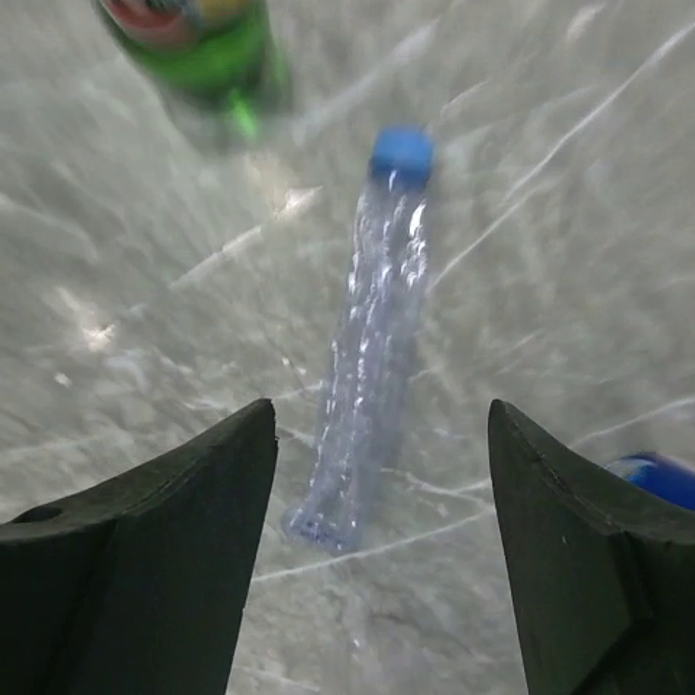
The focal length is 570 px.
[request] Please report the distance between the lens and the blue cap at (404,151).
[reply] 11.5 inches.
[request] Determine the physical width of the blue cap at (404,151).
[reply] 1.2 inches.
